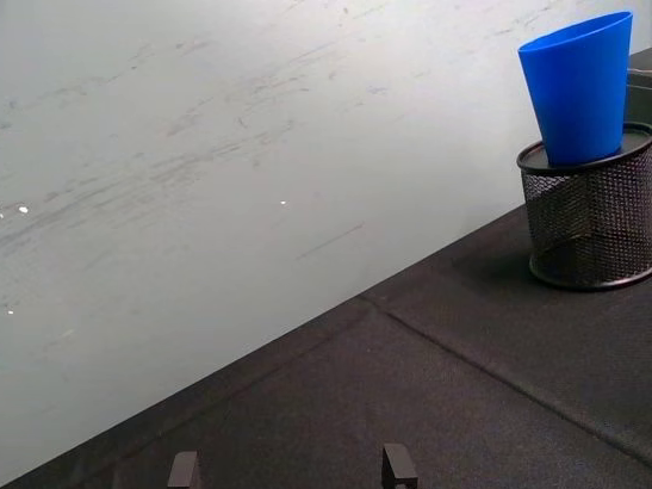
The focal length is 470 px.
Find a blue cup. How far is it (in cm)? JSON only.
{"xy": [573, 66], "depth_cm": 28.8}
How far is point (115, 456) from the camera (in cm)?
37.7
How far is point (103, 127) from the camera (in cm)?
58.5
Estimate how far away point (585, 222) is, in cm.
32.9
